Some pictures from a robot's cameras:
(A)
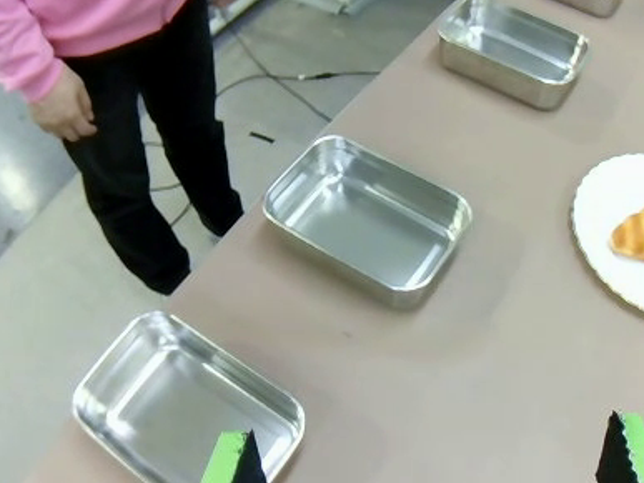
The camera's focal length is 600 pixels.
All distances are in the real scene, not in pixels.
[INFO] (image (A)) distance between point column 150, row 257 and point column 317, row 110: 0.83 m
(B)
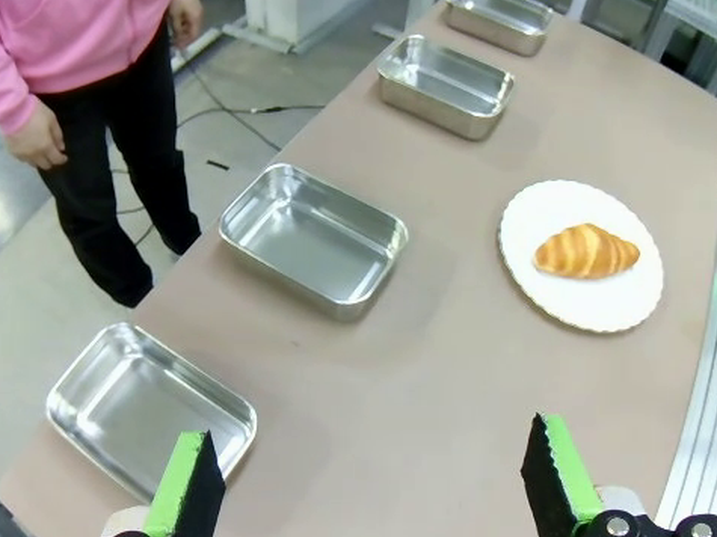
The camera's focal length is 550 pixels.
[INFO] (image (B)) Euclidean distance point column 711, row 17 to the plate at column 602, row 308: 1.60 m
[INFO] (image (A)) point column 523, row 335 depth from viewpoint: 0.55 m
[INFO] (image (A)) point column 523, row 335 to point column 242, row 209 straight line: 1.19 m
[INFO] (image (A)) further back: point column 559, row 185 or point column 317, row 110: Point column 317, row 110
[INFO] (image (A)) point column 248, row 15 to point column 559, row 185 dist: 1.91 m
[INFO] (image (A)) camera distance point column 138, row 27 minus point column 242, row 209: -0.77 m
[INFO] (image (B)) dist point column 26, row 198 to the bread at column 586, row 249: 1.87 m
